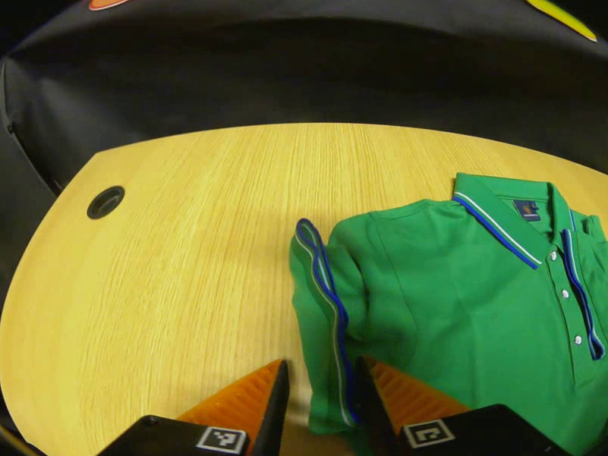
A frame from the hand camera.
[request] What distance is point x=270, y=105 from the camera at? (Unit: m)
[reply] 0.248 meters
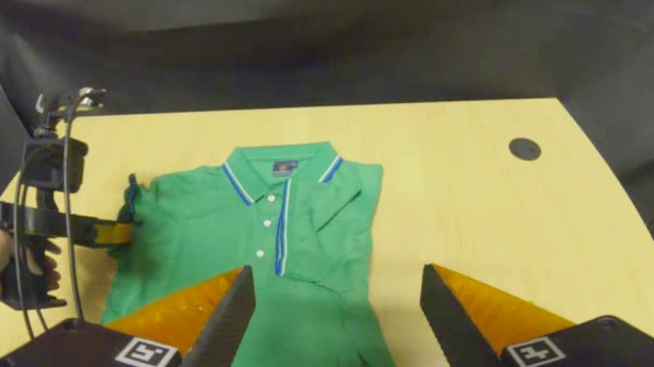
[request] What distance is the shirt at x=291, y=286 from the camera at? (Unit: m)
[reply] 0.358 meters
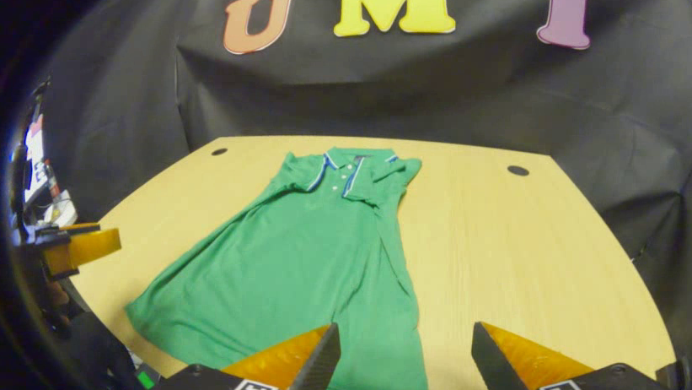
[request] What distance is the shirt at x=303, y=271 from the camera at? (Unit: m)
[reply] 0.329 meters
